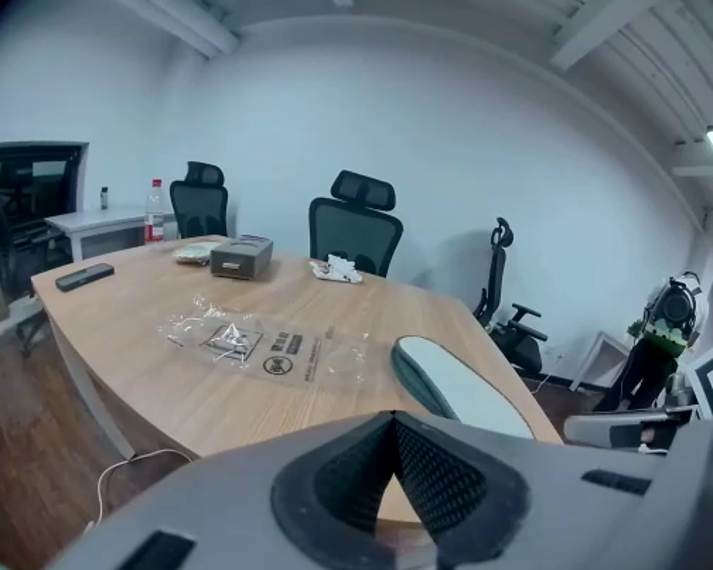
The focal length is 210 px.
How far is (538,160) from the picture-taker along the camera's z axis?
1.200m

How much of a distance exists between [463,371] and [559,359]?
227.9 cm

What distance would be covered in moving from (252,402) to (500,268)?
148.1cm

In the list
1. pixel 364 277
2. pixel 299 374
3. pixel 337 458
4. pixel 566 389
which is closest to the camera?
pixel 337 458

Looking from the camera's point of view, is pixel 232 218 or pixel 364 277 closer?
pixel 364 277

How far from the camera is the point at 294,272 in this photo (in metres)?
0.682

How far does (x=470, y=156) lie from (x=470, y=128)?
0.221 metres

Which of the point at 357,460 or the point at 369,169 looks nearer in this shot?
the point at 357,460

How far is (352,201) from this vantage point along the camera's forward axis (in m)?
1.150

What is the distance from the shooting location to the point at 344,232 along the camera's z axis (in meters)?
1.155

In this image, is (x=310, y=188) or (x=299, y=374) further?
(x=310, y=188)

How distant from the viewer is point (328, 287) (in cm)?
61.6

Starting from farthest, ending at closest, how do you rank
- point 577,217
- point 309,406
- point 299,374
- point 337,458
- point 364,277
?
point 577,217, point 364,277, point 299,374, point 309,406, point 337,458

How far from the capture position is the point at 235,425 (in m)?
0.176

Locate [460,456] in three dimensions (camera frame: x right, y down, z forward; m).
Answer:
(0.032, 0.055, 0.051)

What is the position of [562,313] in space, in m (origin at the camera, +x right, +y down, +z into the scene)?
(1.850, 0.212, 1.405)

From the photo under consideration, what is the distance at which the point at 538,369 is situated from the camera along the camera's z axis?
956 millimetres

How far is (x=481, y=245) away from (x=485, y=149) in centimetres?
73.0

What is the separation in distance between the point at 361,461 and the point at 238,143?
2.220 meters

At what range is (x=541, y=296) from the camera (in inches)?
56.06

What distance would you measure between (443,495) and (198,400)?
0.819ft

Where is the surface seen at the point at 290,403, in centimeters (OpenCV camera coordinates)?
(-7.8, 13.2, 21.9)

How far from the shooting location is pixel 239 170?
1.643 m
